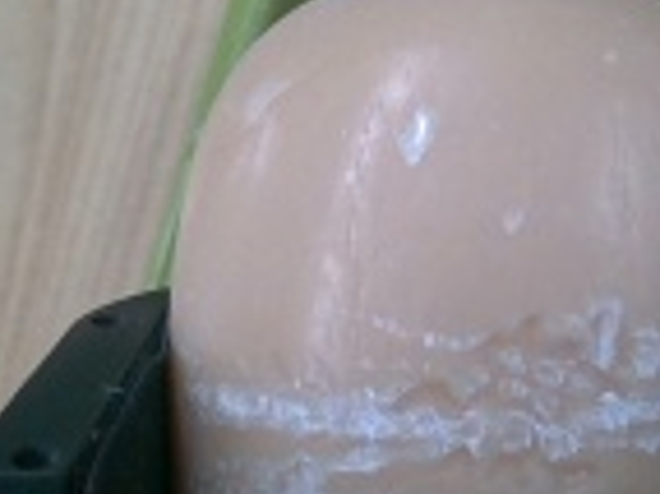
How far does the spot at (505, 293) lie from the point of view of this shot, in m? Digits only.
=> 0.070
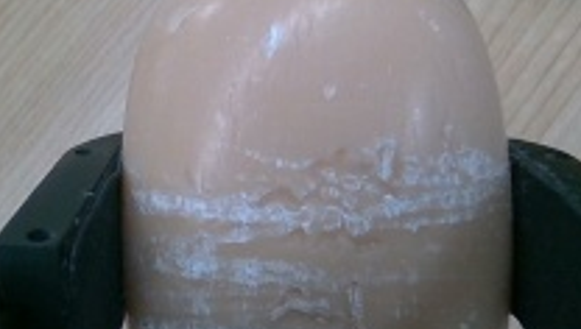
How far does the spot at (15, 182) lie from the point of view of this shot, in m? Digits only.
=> 0.161
